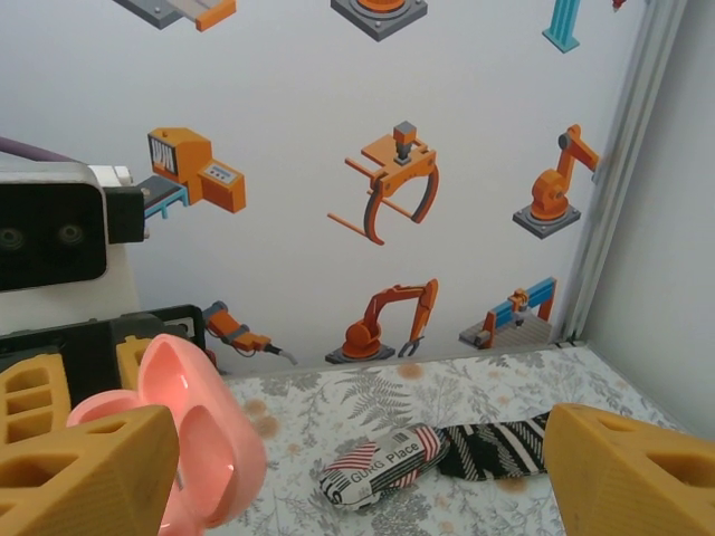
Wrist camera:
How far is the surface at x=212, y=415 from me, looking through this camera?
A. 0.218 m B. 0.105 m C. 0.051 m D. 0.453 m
B
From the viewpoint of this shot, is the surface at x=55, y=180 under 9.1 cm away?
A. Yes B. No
B
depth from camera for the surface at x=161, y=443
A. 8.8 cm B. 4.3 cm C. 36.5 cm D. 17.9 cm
A
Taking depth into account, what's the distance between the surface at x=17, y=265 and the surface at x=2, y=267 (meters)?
0.004 m
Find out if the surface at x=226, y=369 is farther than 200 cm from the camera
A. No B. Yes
A
